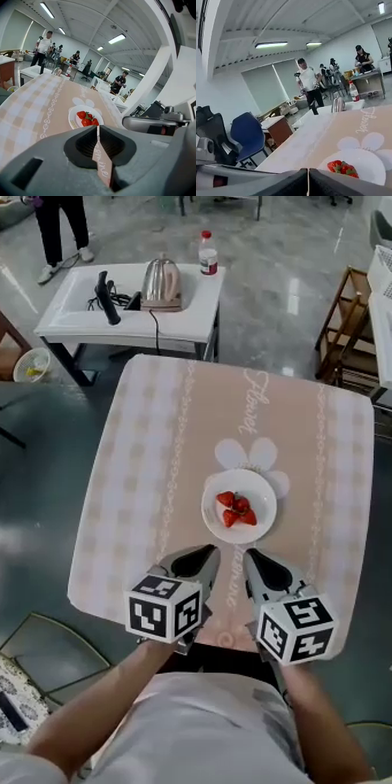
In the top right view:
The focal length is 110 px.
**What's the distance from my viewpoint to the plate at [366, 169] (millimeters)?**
From the viewpoint of this photo, the plate at [366, 169] is 174 millimeters away.

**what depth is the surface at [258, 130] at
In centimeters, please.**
Measured from the camera, the surface at [258, 130] is 146.8 centimeters away.

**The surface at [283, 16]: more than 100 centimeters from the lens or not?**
yep

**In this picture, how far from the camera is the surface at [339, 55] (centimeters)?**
The surface at [339, 55] is at a depth of 482.2 centimeters.

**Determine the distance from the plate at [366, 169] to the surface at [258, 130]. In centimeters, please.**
Going straight from the plate at [366, 169] to the surface at [258, 130] covers 147.4 centimeters.

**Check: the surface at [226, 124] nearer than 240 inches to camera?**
yep

